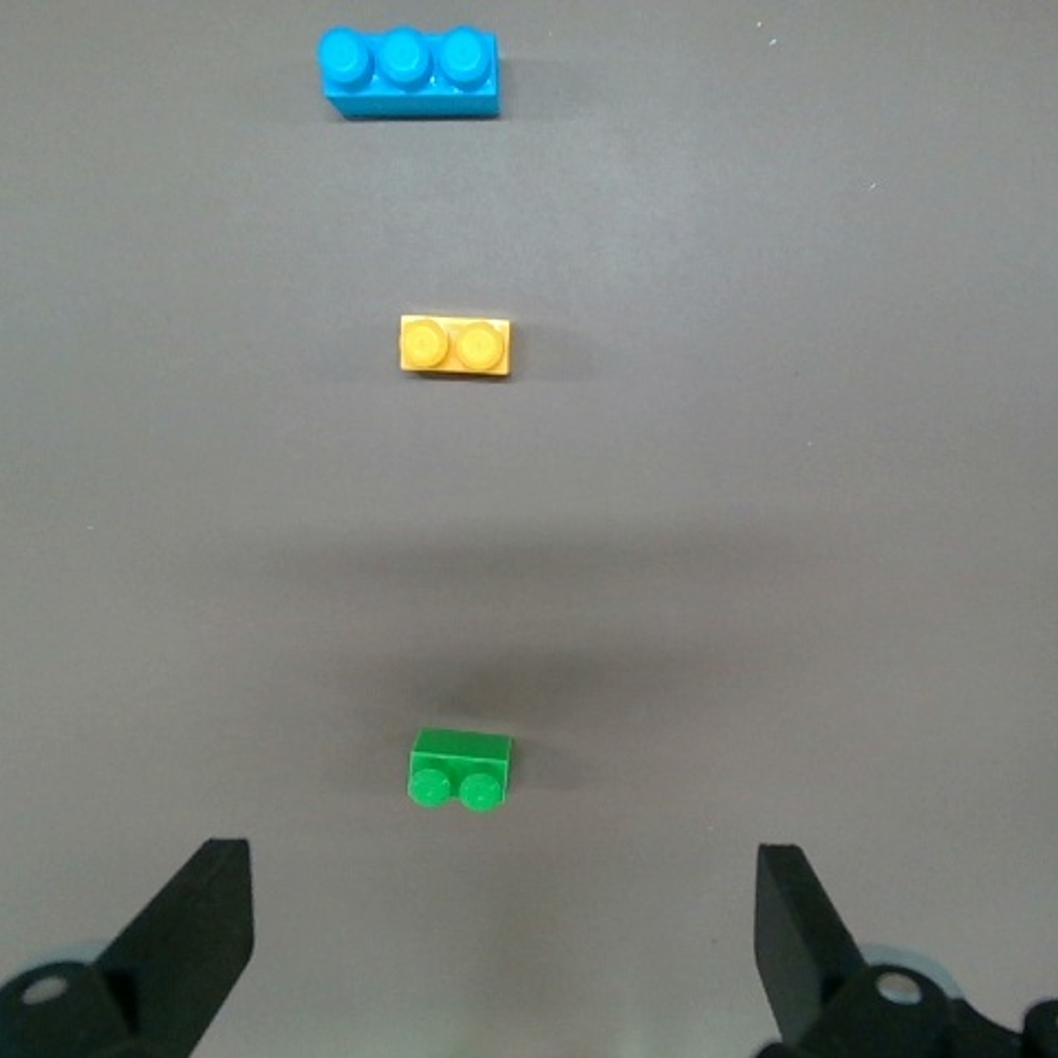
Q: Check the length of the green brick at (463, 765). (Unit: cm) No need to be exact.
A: approximately 6 cm
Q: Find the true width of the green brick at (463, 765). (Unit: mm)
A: approximately 43 mm
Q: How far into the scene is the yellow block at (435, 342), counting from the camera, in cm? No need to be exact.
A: approximately 48 cm
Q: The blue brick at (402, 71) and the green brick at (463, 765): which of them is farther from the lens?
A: the green brick
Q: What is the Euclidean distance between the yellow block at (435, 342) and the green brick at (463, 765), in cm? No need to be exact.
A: approximately 26 cm
